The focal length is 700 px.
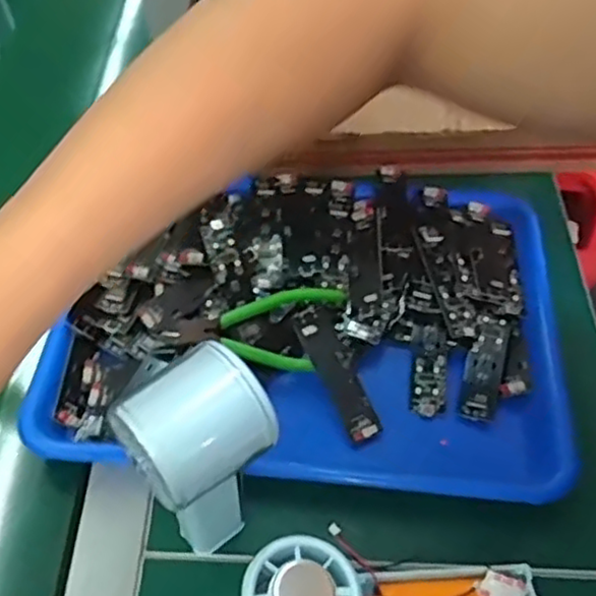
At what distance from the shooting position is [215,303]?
48.2 cm

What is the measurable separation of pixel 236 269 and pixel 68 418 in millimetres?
150

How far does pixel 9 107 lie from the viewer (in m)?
1.400

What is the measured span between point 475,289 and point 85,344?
27.0 centimetres

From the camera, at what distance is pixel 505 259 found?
1.702 ft

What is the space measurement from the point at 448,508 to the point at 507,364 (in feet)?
0.378

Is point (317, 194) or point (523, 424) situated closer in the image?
point (523, 424)

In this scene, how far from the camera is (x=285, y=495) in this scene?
407 mm

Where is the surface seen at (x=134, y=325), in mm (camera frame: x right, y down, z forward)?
(-114, 20, 484)

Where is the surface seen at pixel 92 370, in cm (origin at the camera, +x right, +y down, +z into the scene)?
(-14.0, 5.0, 46.6)

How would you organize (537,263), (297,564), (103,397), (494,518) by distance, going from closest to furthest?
(297,564) → (494,518) → (103,397) → (537,263)

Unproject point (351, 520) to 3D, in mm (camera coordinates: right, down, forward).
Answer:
(31, 131, 413)

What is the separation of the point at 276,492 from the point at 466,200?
0.897ft

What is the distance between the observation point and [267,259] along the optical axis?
50.0cm

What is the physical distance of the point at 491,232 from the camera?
0.534 metres

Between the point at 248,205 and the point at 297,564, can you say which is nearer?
the point at 297,564

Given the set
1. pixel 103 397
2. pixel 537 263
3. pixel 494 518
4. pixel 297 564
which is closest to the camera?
pixel 297 564

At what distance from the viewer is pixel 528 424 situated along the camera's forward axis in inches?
17.29

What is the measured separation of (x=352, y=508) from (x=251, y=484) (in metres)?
0.061

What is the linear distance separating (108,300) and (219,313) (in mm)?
79

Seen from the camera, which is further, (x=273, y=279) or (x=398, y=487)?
(x=273, y=279)

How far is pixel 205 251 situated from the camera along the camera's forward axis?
489 millimetres

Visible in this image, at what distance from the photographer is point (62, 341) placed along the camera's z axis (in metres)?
0.458
